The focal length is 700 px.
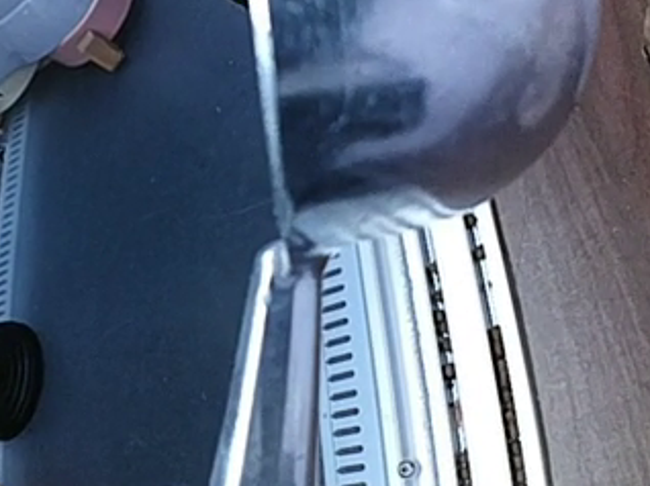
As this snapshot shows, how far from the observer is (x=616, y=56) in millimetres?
374

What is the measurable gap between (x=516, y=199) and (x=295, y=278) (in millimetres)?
330

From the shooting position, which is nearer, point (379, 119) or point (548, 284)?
point (379, 119)

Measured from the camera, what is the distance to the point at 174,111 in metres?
0.567

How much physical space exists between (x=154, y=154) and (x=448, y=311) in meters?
0.297

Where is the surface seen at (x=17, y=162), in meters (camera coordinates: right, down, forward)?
(-0.330, -0.082, 0.691)

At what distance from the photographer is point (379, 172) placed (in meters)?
0.073

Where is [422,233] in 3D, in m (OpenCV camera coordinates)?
(0.058, -0.005, 0.416)

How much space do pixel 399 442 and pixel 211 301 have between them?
0.574ft

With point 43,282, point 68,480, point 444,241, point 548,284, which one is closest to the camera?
point 548,284

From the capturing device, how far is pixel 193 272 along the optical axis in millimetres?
501

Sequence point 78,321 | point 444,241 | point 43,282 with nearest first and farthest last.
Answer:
point 444,241 → point 78,321 → point 43,282

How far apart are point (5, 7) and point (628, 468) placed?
675 millimetres

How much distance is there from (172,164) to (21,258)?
20.6 centimetres

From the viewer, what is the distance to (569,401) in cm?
33.9

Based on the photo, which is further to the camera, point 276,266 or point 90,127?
point 90,127

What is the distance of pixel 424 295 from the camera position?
1.317ft

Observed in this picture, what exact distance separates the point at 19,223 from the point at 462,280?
466 millimetres

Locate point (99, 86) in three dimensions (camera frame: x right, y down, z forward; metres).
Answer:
(-0.222, -0.153, 0.646)

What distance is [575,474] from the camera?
325 millimetres

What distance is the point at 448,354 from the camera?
386 mm

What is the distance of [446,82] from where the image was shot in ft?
0.226
